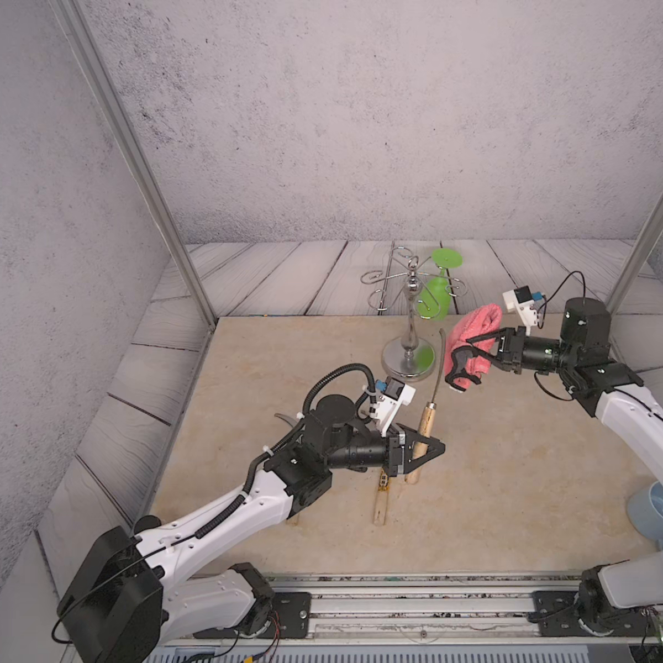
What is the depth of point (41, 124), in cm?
66.8
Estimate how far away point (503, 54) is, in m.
0.780
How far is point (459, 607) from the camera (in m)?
0.759
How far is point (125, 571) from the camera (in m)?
0.415
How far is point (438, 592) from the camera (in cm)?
78.0
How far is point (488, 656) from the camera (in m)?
0.711
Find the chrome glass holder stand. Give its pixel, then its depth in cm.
(410, 355), 111.4 cm
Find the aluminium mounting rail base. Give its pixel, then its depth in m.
(347, 619), 0.756 m
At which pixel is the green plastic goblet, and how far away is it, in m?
(437, 290), 1.007 m
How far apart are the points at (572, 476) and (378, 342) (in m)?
0.584
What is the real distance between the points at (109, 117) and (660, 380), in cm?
135.9
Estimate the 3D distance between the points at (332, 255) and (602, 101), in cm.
68.6
